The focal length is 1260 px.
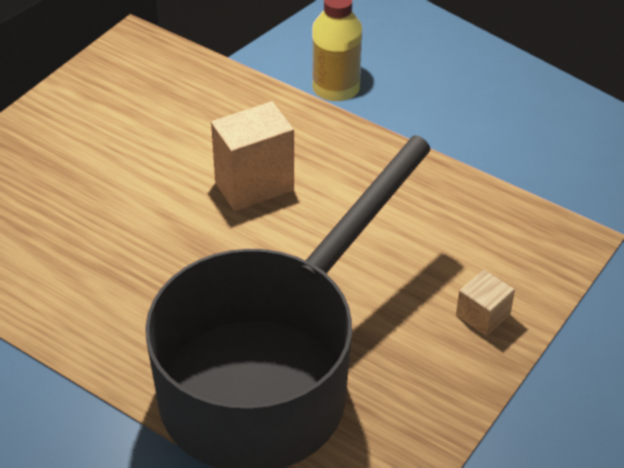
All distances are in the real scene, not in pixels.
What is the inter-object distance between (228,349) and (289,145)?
0.726 feet

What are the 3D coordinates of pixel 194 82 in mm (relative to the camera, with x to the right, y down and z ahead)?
(-131, -168, 1397)

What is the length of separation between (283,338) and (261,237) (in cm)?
13.3

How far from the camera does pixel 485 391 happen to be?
1.105m

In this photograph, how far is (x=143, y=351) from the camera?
3.718 feet

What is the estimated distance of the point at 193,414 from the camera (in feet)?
3.287

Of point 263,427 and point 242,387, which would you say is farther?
point 242,387

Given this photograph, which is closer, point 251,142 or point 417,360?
point 417,360

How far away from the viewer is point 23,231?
4.056ft

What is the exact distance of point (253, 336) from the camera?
1.141 m

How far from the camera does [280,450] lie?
102.8 centimetres

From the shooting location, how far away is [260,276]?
111.2 cm

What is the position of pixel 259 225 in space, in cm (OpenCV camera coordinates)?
(-5.2, -0.8, 124.4)

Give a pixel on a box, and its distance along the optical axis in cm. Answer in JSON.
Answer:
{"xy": [253, 155], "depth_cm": 121.6}

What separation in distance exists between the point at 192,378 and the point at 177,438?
71 mm

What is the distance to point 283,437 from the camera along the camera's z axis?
1014 mm

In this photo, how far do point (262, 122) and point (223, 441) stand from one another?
1.142 ft

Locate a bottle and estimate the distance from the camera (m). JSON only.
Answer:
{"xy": [336, 52], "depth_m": 1.329}

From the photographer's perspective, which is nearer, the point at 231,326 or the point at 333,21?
the point at 231,326
